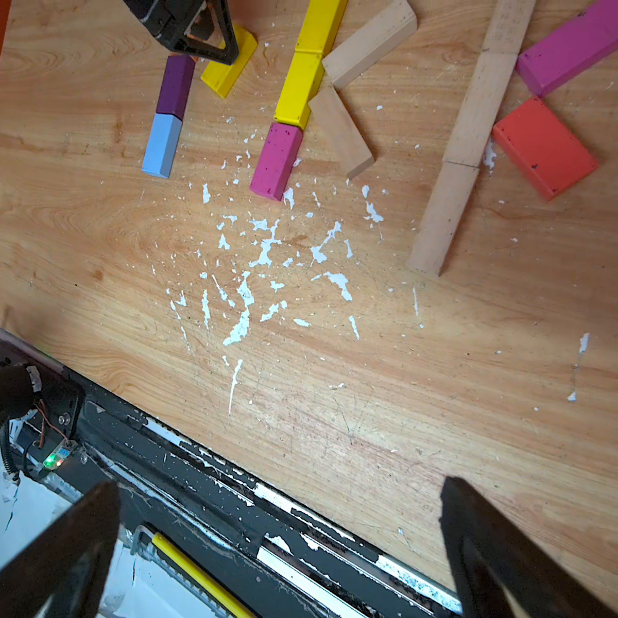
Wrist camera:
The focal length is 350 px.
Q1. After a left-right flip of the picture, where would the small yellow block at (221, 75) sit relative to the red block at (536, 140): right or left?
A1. right

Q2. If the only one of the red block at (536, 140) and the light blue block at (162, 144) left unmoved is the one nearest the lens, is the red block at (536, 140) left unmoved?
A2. yes

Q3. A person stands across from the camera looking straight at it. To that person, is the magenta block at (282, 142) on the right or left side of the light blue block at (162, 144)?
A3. left

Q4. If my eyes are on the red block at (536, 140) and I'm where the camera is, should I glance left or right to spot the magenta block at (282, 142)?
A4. left

